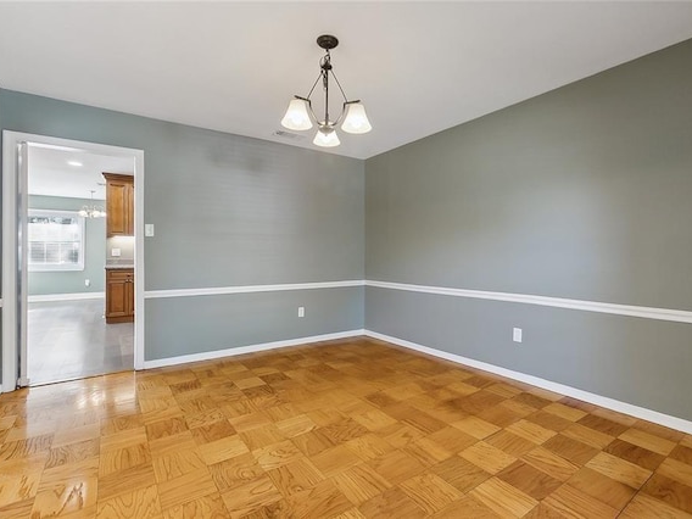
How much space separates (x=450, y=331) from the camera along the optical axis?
3747 mm

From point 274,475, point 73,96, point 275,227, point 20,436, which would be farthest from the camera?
point 275,227

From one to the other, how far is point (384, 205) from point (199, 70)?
8.75 feet

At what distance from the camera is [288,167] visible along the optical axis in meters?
4.33

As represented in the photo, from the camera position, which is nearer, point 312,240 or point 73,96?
point 73,96

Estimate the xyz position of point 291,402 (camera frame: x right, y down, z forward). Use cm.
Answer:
(-41, 110, 274)

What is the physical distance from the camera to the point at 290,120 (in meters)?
2.16

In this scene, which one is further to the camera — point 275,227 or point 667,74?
point 275,227

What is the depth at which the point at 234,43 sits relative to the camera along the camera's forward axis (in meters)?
2.28

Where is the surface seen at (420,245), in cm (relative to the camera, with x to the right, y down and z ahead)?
(88, -16, 410)

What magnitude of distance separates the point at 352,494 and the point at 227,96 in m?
3.03

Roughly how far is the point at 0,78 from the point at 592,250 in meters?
4.69

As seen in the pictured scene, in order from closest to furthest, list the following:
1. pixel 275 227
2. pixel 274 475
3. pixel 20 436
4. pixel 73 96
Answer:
pixel 274 475 → pixel 20 436 → pixel 73 96 → pixel 275 227

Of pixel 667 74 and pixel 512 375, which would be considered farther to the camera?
pixel 512 375

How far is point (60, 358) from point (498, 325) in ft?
14.9

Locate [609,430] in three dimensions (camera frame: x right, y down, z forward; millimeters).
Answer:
(1713, 1109, 2245)

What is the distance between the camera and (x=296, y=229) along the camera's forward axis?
4.43 m

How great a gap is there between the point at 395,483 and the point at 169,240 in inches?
120

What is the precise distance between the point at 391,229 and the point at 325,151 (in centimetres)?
132

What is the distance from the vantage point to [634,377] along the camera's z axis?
2430mm

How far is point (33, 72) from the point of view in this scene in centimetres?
270

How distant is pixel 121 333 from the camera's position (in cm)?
512

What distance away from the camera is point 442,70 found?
2.56 meters
